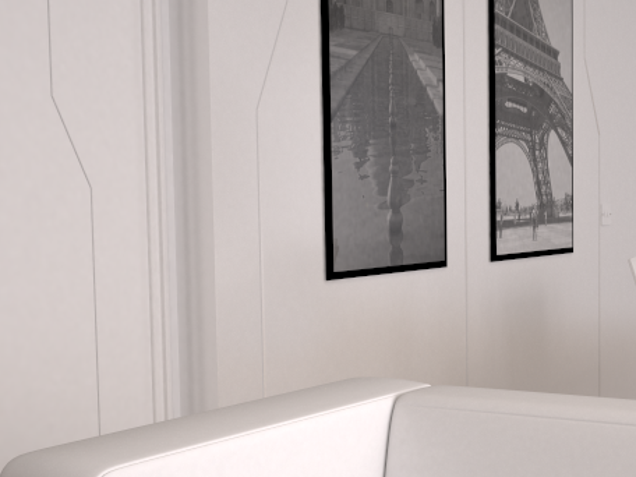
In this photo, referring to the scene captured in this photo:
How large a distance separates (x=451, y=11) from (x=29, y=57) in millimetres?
1970

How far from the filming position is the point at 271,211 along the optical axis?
4101 millimetres

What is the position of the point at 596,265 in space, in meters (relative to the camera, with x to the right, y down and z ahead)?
(1.39, 0.13, 6.07)

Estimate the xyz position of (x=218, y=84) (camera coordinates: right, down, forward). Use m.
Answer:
(-0.30, -0.47, 3.90)

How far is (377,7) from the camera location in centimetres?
453

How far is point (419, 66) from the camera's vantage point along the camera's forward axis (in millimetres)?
4748

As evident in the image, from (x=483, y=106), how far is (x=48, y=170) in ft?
7.09

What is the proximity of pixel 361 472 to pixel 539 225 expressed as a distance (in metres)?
3.68

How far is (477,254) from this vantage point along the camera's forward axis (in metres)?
5.15

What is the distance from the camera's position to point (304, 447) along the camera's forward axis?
6.19 ft

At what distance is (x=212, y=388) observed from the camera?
392 centimetres

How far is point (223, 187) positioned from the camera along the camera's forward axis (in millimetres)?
3922

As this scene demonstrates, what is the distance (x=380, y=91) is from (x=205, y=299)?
3.67 feet

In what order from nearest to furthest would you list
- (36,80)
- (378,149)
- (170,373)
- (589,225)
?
1. (36,80)
2. (170,373)
3. (378,149)
4. (589,225)

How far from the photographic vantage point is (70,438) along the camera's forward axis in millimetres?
3662

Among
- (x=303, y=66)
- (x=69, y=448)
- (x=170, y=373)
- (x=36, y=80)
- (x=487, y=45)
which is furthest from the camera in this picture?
(x=487, y=45)

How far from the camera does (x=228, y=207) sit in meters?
3.94

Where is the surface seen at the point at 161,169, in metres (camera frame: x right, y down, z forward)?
(-0.47, -0.21, 3.89)

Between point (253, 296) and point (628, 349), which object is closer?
point (253, 296)

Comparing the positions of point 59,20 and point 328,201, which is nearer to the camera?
point 59,20

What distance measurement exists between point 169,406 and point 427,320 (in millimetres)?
1300

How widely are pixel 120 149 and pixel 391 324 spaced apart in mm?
1335

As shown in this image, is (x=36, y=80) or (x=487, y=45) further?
(x=487, y=45)
